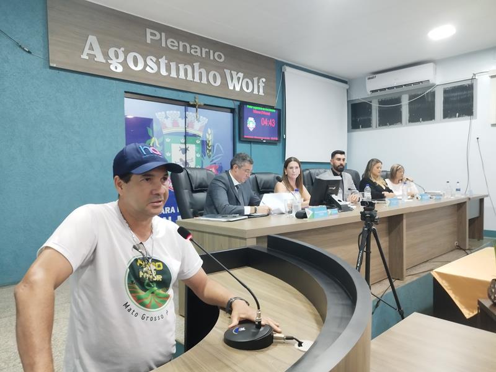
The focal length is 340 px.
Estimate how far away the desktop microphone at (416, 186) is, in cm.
491.0
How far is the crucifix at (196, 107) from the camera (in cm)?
498.1
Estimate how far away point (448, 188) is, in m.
5.203
